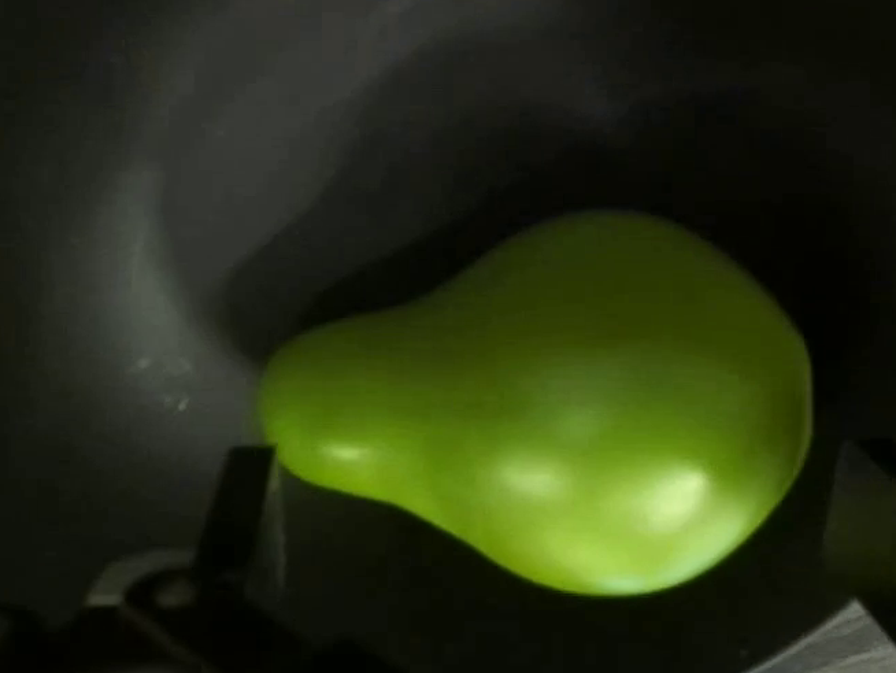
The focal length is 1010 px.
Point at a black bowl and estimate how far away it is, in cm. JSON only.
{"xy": [144, 159], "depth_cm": 16.9}
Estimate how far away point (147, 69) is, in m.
0.156
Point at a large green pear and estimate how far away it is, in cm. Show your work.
Pixel: (565, 406)
Edge pixels: (395, 504), (788, 320)
Apparent size = √((788 - 395)² + (504 - 320)²) = 434 px
Actual size ≈ 7.2 cm
Distance = focal length · actual size / apparent size = 1010 · 7.2 / 434 = 16.8 cm
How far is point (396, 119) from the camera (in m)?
0.171
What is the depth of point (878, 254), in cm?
15.9
